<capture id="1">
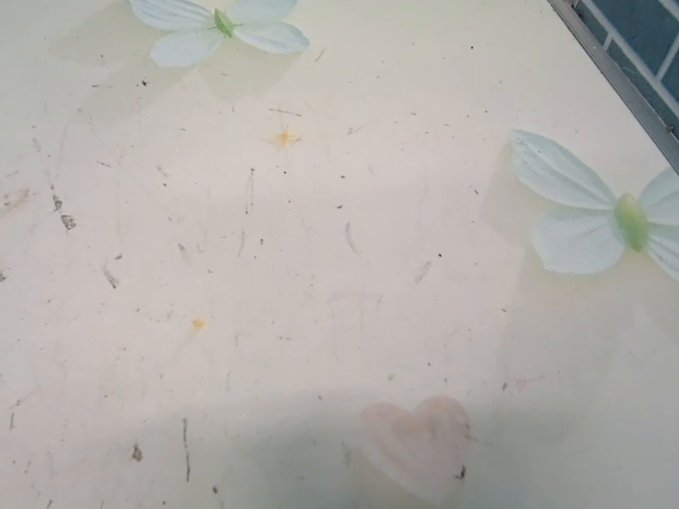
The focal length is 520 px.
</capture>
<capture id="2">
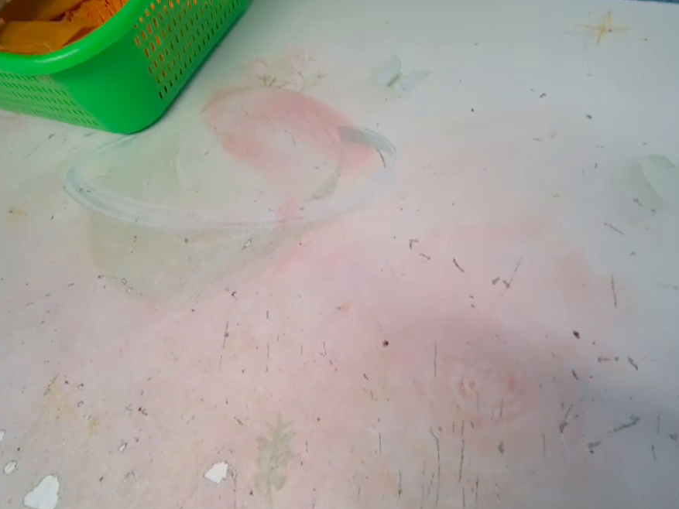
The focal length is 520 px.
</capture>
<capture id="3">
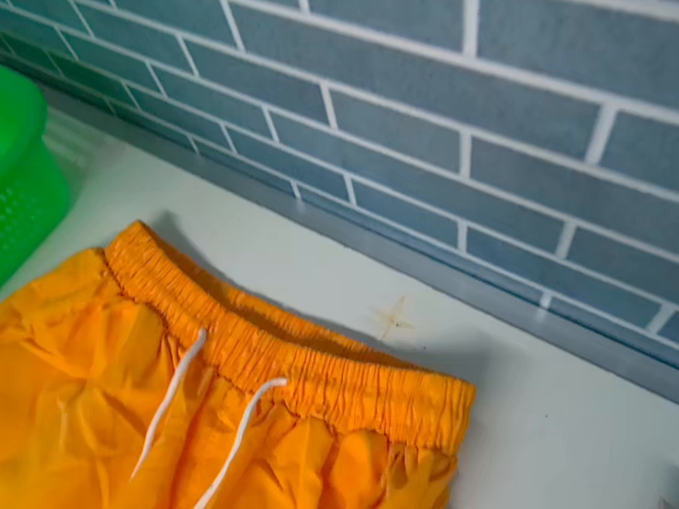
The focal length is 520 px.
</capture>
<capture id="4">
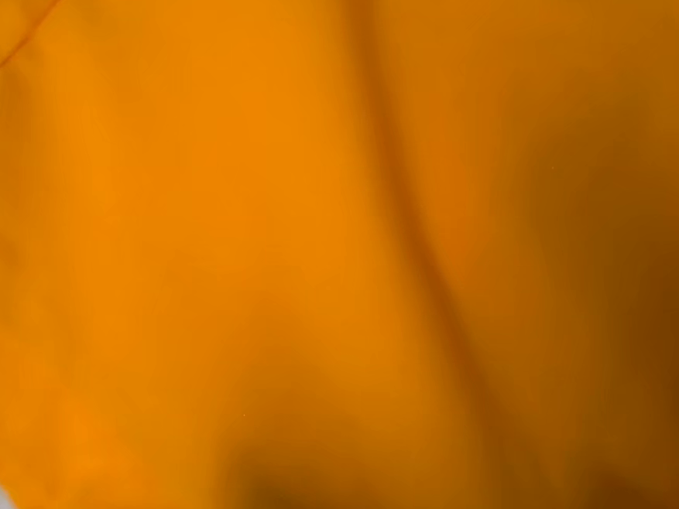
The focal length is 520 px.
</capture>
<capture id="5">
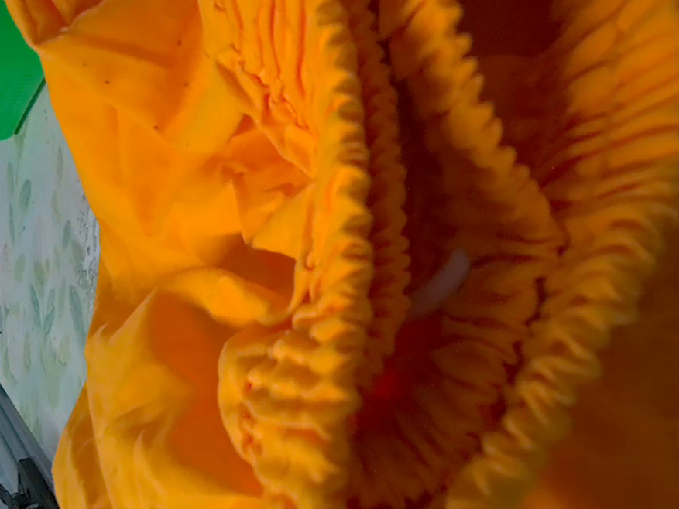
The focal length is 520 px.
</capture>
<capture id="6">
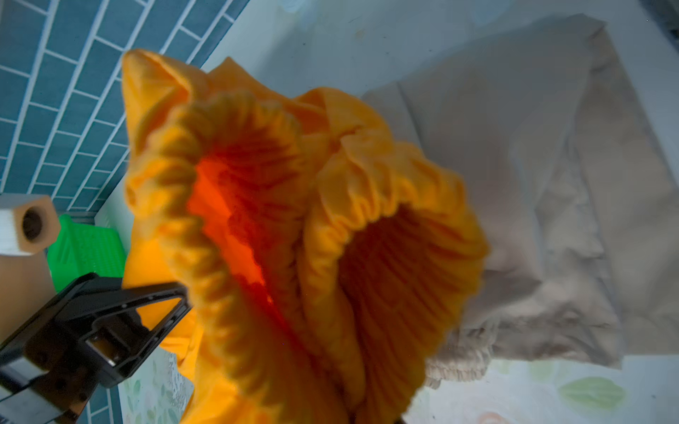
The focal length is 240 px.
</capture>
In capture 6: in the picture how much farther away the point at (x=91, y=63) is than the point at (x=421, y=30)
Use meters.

roughly 0.156 m

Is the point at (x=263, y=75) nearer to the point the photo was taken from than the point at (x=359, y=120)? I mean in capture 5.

nope

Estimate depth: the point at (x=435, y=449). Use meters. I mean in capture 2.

roughly 0.249 m

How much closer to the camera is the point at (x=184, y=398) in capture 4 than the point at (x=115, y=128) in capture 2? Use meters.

0.300 m

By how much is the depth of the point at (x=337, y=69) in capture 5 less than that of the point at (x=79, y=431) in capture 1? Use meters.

0.089 m

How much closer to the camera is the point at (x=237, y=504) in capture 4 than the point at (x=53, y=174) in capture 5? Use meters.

0.296 m

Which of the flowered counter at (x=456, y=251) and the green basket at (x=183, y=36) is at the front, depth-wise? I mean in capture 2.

the flowered counter

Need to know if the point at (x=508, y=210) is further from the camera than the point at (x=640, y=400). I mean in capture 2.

yep

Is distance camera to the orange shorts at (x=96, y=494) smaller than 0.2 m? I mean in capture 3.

nope

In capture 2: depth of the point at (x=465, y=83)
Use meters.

roughly 0.381 m

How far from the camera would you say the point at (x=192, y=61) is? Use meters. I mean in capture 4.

roughly 0.134 m

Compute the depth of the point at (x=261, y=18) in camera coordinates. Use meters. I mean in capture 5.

roughly 0.091 m

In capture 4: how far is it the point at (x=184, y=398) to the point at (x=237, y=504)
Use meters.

roughly 0.028 m

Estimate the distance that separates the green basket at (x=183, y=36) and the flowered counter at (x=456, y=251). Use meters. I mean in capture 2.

roughly 0.287 m

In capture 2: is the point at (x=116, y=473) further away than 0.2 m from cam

yep

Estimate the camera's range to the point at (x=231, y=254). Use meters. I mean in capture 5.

roughly 0.166 m

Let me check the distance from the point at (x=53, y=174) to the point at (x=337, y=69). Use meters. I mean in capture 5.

roughly 0.426 m

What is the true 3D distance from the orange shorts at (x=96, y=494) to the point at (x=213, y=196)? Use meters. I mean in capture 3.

roughly 0.232 m

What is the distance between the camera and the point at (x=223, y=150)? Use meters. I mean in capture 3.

roughly 0.469 m

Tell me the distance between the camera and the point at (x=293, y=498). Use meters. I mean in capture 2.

roughly 0.250 m

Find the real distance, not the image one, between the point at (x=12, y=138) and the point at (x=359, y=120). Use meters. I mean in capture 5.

roughly 0.582 m

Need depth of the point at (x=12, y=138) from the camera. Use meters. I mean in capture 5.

roughly 0.535 m

